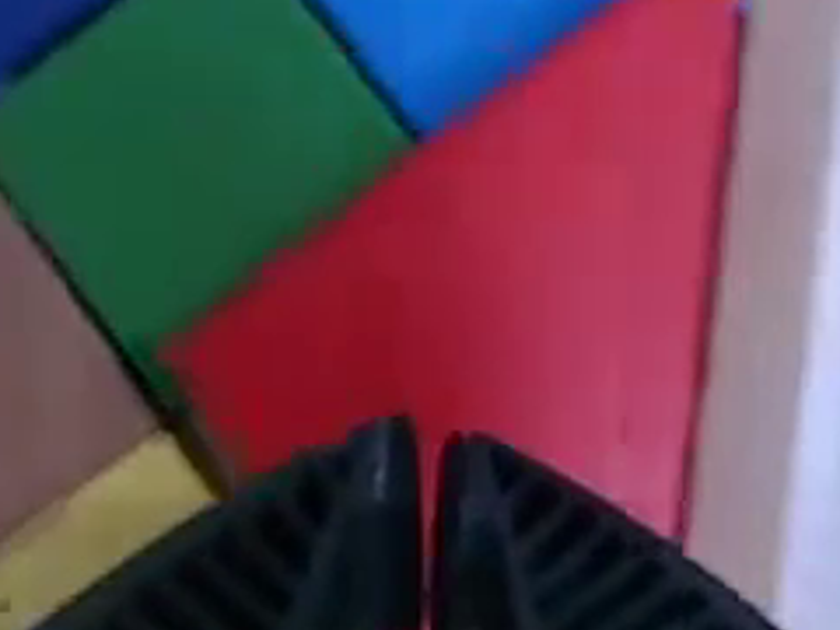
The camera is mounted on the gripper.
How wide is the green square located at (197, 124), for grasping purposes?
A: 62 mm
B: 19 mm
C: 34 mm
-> C
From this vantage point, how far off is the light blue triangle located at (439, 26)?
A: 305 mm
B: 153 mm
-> B
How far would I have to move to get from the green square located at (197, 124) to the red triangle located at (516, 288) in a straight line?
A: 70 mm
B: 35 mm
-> B
